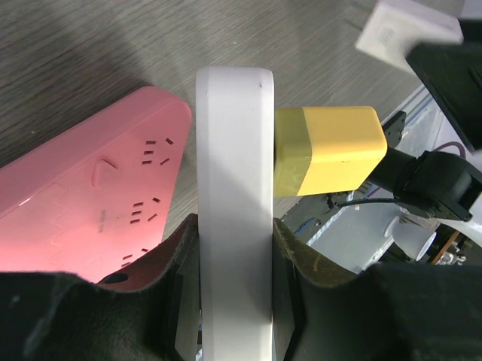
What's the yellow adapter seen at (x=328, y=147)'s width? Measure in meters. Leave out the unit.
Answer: 0.047
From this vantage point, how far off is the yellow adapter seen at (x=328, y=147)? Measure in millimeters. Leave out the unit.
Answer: 118
